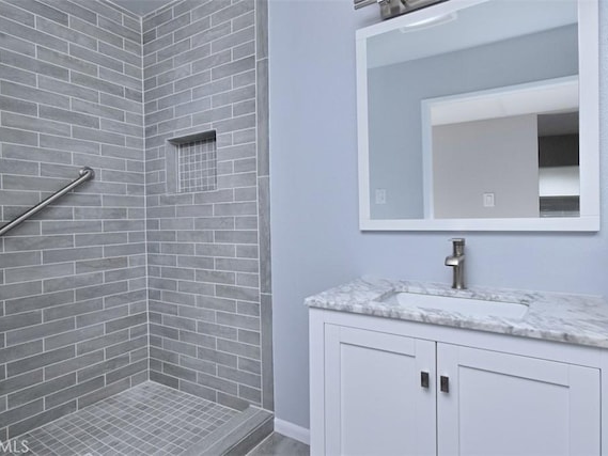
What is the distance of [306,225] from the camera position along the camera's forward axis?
1.85 metres

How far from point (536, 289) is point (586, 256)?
7.4 inches

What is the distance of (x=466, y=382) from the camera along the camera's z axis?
42.3 inches

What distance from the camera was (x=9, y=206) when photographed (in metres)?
1.79

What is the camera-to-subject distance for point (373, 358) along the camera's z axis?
1229 mm

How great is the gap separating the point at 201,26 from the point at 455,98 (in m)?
1.55

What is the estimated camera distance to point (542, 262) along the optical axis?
1344mm

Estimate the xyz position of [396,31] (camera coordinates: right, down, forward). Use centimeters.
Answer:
(40, -85, 161)

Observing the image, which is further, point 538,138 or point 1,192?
point 1,192

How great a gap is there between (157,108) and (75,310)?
1.35 meters

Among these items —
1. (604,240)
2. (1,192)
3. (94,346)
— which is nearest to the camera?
(604,240)

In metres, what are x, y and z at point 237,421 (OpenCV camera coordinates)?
(-0.34, 0.97, 1.83)

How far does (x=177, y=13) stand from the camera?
226cm

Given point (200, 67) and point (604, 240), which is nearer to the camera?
point (604, 240)

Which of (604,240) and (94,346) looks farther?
(94,346)

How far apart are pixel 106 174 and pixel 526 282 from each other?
7.50 ft

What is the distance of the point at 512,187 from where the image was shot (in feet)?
4.56

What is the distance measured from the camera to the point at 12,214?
1.80 m

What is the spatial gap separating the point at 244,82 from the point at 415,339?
5.17 ft

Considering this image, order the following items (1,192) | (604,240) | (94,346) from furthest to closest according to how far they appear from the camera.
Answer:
(94,346) > (1,192) > (604,240)

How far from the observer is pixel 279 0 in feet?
6.22

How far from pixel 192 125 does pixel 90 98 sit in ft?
2.06

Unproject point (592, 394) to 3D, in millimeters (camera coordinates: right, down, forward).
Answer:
(708, 410, 929)
